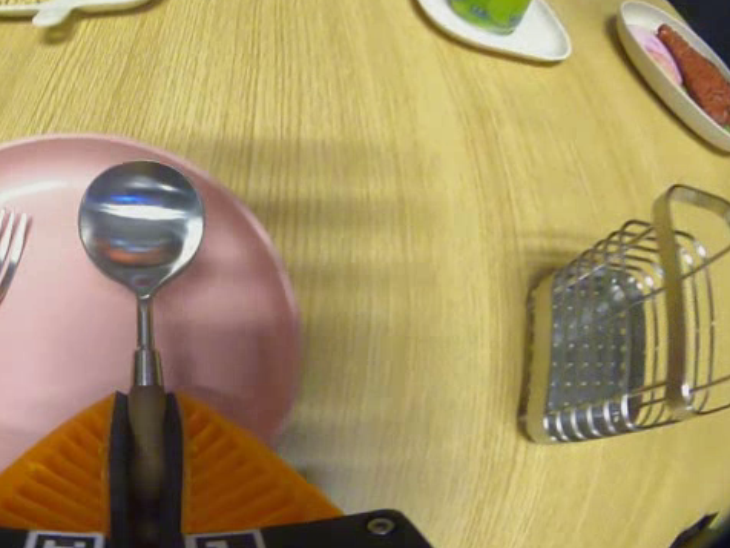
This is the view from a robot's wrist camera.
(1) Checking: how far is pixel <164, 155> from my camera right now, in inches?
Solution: around 8.1 in
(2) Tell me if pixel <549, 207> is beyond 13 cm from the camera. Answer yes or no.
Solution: yes
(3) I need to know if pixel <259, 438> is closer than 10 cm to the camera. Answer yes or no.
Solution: no
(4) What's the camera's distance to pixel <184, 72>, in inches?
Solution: around 10.6 in
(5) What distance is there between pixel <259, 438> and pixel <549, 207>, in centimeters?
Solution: around 21.8 cm
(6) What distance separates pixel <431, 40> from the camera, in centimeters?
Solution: around 33.5 cm
